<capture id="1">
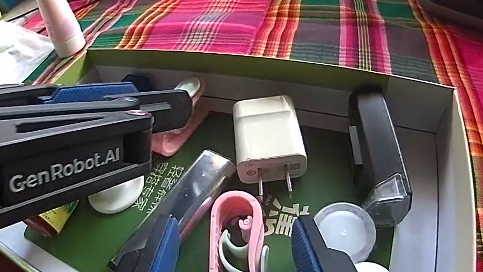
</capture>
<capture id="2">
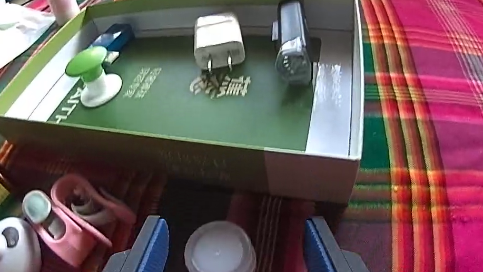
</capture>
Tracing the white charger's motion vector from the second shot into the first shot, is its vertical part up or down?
down
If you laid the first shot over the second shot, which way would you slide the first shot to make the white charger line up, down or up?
up
